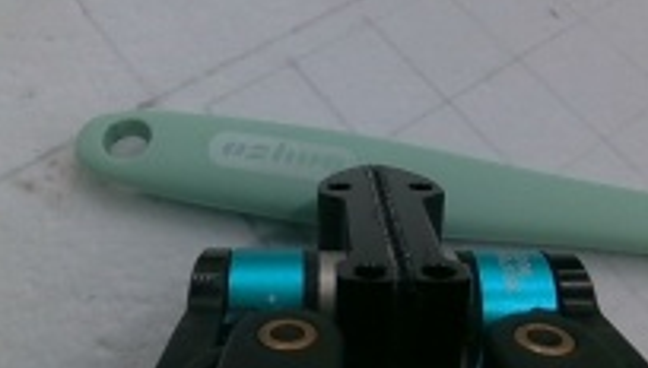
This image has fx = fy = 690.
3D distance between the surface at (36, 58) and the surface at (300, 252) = 7.9 cm
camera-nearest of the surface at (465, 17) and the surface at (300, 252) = The surface at (300, 252)
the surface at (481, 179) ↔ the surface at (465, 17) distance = 5.5 cm
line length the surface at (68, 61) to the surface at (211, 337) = 7.8 cm
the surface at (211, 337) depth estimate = 7.6 cm
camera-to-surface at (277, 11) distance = 14.4 cm
